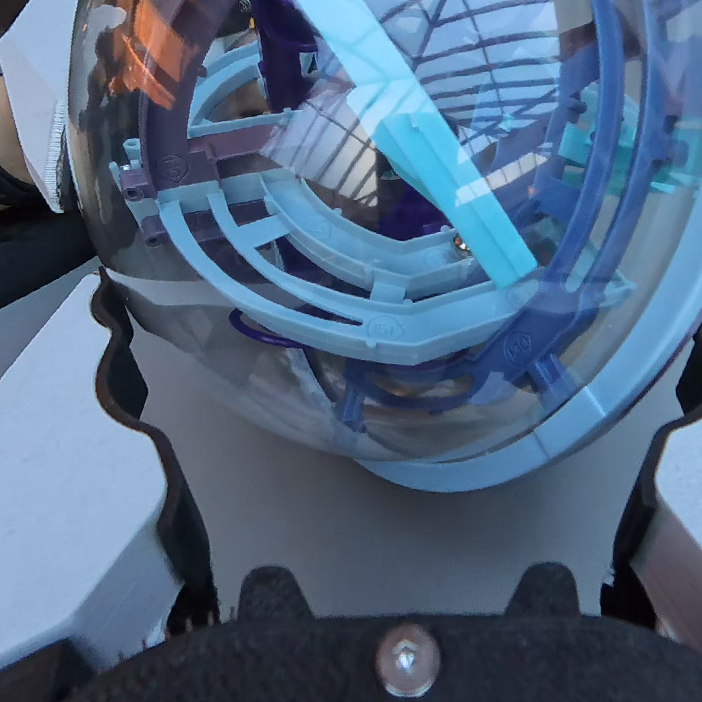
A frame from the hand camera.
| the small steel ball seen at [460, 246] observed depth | 8.9 cm |
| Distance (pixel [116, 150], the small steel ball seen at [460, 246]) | 6.7 cm |
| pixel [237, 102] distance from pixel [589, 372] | 7.7 cm |
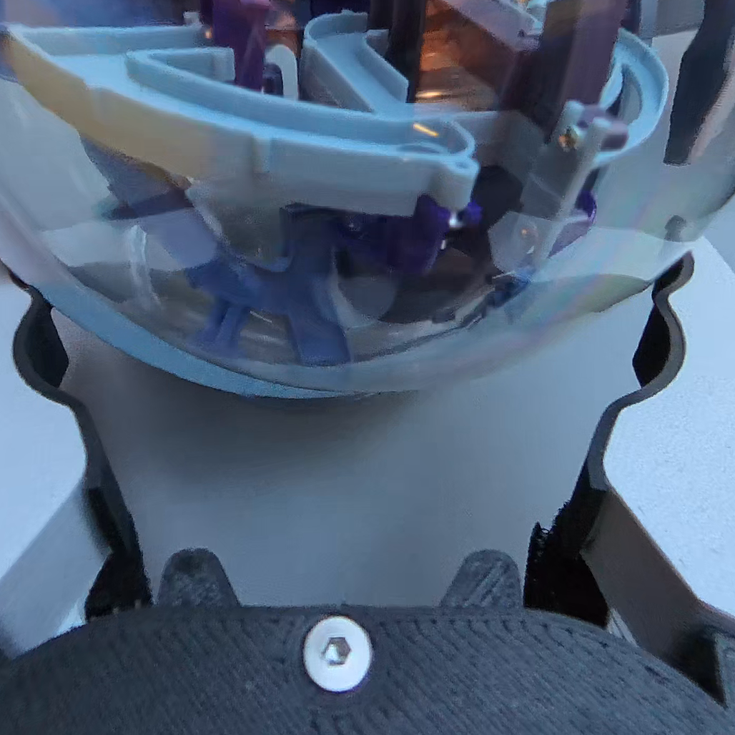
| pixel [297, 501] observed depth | 16.3 cm |
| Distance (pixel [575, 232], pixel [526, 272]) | 0.9 cm |
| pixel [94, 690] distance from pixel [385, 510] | 11.8 cm |
